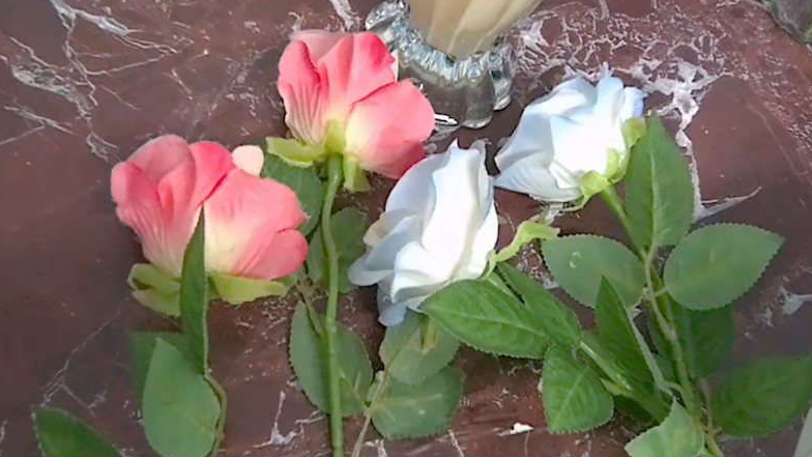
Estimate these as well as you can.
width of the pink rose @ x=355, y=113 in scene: 7 cm
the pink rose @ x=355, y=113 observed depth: 33 cm
